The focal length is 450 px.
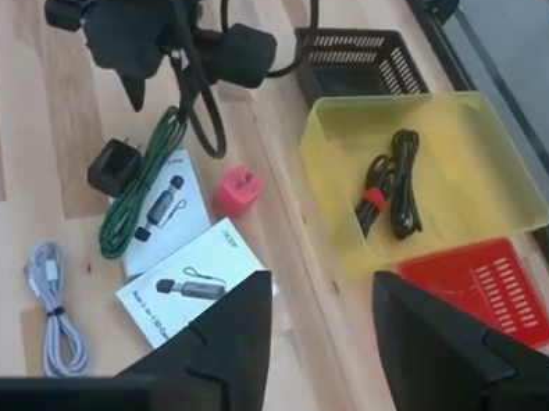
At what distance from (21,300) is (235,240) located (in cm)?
18.1

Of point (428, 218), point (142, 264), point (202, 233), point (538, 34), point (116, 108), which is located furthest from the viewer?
point (538, 34)

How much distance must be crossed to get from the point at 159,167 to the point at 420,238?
0.298 meters

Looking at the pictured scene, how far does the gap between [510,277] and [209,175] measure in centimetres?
33.9

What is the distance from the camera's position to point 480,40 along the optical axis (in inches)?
93.32

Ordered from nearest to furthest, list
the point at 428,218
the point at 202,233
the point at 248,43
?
1. the point at 248,43
2. the point at 202,233
3. the point at 428,218

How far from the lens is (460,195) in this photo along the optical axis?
566 mm

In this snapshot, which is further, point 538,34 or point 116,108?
point 538,34

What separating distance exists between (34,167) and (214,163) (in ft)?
0.559

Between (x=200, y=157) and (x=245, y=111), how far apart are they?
0.281 feet

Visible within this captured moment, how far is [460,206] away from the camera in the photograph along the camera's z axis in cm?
55.8

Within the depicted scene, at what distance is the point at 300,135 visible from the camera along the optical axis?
531mm

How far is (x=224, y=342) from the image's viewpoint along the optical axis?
6.9 centimetres

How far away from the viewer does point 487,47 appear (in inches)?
93.13

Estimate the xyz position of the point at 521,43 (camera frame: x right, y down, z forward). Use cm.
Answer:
(137.8, -90.1, 248.8)

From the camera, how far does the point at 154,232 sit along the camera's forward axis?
406 millimetres

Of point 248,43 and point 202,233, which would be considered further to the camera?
point 202,233

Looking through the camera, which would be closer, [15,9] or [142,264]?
[142,264]

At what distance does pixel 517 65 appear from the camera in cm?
237.6

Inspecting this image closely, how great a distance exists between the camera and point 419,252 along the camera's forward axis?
0.506 meters

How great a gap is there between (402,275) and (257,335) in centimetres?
37.8

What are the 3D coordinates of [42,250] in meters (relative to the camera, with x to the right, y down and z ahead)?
(-0.188, 0.037, 0.367)

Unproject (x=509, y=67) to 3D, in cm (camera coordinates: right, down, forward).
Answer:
(123.3, -72.5, 234.8)
